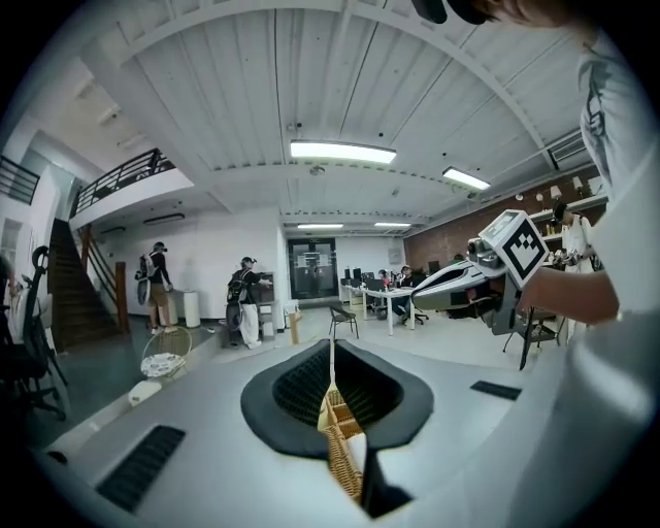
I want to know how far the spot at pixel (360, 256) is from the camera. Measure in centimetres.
Approx. 513.9 cm
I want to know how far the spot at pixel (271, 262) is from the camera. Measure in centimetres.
Approx. 316.0 cm
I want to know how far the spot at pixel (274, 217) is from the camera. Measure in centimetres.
Approx. 324.6 cm
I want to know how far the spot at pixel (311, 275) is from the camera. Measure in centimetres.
Approx. 515.7 cm
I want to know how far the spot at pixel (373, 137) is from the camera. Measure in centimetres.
Approx. 166.5 cm
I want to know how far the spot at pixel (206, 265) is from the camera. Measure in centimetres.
Approx. 282.9 cm
